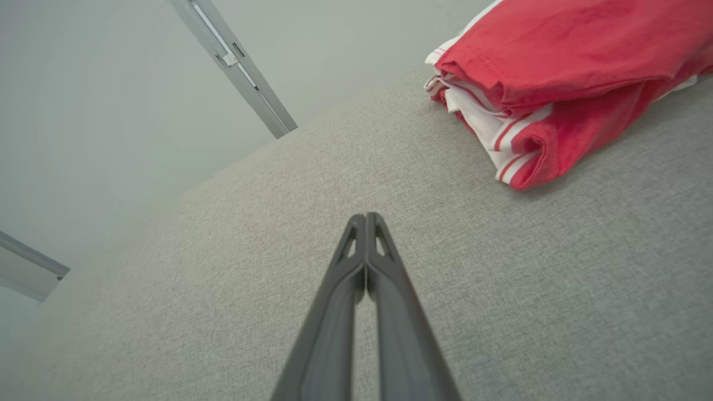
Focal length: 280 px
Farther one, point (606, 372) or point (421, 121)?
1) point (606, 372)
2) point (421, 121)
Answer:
2)
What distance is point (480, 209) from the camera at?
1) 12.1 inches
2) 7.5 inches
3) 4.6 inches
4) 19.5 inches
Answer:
2)
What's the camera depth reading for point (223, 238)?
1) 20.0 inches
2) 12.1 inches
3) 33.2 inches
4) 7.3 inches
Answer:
2)
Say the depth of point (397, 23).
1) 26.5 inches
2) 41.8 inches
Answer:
1)
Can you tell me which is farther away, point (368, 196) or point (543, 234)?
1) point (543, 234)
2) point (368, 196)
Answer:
2)
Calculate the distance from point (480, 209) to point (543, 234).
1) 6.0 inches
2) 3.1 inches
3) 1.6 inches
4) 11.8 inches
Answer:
3)
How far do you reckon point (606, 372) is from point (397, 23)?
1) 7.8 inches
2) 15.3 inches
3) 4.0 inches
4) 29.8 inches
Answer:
4)
